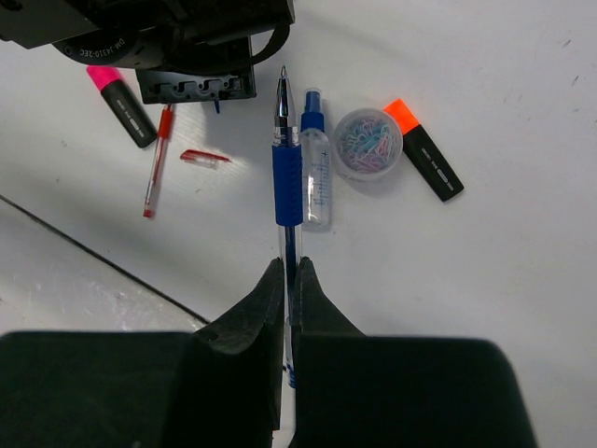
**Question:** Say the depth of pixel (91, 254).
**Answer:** Looking through the camera, pixel (91, 254) is about 38.7 centimeters away.

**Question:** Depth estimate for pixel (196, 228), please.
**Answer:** The camera is separated from pixel (196, 228) by 37.4 centimeters.

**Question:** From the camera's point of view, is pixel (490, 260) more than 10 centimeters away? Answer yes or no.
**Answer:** yes

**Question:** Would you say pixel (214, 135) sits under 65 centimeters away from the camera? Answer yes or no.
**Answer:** yes

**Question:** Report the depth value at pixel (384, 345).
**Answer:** The z-distance from the camera to pixel (384, 345) is 3.3 centimeters.

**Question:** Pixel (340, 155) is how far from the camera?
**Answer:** The distance between the lens and pixel (340, 155) is 31.4 centimeters.

